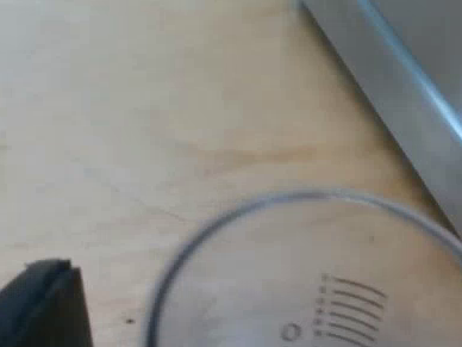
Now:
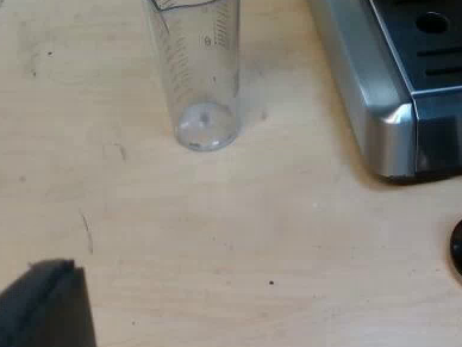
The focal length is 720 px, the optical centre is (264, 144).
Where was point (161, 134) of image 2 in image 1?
out of view
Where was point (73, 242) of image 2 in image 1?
out of view
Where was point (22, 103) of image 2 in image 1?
out of view
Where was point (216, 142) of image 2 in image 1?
out of view
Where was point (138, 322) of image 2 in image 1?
out of view
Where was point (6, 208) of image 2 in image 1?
out of view
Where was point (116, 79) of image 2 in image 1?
out of view
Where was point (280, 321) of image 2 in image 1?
out of view
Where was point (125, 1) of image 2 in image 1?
[41, 212]
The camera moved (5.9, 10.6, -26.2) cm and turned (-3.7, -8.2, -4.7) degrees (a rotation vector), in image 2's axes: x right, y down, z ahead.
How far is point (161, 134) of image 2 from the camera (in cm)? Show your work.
In image 1: out of view, so can't triangulate
Depth ≈ 44.2 cm
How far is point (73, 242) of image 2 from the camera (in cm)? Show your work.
In image 1: out of view, so can't triangulate
Depth ≈ 39.1 cm
